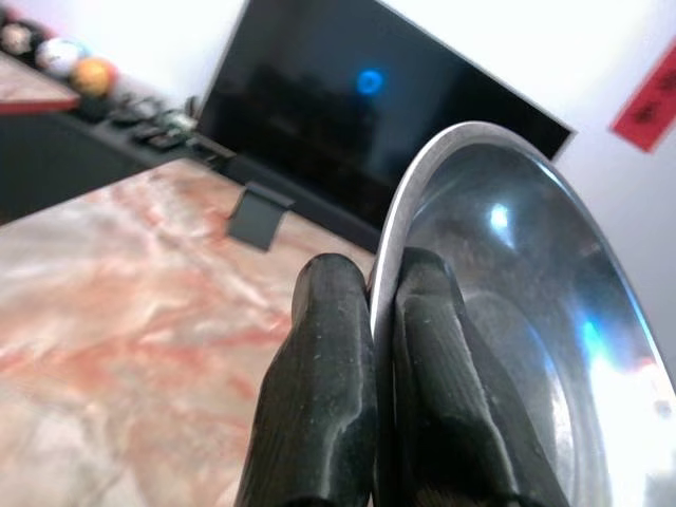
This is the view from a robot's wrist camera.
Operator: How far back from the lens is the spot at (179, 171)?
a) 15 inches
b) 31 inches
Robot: b
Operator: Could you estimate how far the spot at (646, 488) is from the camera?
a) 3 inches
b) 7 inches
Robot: b
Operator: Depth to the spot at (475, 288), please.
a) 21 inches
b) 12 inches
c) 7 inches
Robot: c
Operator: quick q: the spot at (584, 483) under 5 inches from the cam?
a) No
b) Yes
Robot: a
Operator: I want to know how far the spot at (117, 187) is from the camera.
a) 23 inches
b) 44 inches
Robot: a
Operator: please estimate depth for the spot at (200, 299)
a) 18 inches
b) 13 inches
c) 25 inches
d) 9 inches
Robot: a
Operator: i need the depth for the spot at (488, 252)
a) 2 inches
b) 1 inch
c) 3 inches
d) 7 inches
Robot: d
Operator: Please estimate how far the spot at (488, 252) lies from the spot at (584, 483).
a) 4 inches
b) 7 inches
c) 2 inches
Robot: a
